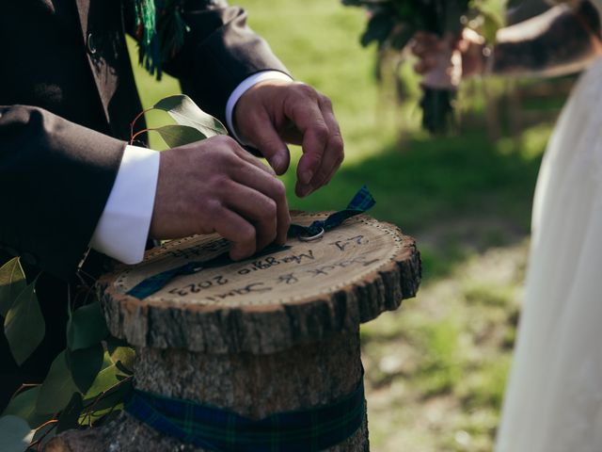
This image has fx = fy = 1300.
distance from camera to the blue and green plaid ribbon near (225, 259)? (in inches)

around 39.0 inches

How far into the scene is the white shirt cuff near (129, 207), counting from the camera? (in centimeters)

around 93.7 centimeters

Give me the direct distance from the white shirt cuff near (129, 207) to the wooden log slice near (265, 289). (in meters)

around 0.115 meters

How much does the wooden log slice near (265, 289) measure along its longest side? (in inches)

around 8.8 inches

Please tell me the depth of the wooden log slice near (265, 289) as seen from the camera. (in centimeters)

around 92.8 centimeters

